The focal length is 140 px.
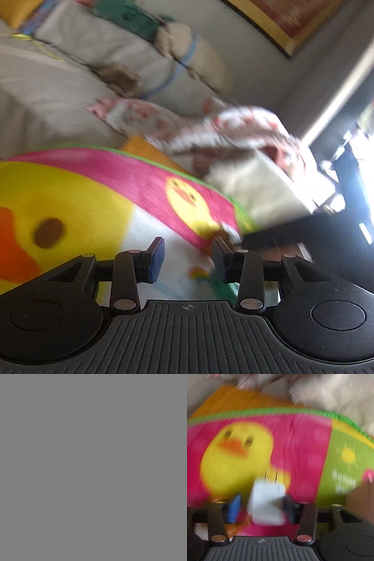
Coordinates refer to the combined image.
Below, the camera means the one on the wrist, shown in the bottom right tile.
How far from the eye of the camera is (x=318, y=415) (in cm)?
23.5

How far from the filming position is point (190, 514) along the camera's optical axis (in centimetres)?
7.0

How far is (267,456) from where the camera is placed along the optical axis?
19.1 centimetres

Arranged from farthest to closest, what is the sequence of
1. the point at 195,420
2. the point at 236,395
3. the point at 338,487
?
the point at 236,395, the point at 195,420, the point at 338,487

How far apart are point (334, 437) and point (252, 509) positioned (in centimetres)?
16.9

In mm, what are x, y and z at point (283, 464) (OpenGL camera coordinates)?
(3, 3, -189)

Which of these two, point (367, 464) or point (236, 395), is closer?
point (367, 464)

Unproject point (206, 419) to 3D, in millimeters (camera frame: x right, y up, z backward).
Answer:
(-120, 80, -207)

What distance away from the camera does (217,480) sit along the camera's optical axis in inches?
6.52

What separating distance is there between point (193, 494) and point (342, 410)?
271 mm

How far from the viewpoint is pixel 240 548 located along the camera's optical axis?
0.050m

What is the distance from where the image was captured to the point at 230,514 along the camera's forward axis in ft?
0.297

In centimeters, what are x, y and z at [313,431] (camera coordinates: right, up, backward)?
(5.2, 5.5, -21.8)

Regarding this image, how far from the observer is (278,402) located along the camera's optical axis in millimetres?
247

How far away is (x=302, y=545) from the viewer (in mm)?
57

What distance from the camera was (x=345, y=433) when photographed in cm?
22.7

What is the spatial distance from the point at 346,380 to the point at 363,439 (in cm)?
10.7

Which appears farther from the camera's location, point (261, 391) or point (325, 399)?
point (261, 391)

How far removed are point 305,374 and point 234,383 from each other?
0.843 ft

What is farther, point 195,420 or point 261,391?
point 261,391

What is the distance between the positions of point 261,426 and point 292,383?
92mm

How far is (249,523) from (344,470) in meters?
0.146

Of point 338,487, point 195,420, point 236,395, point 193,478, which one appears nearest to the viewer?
point 193,478
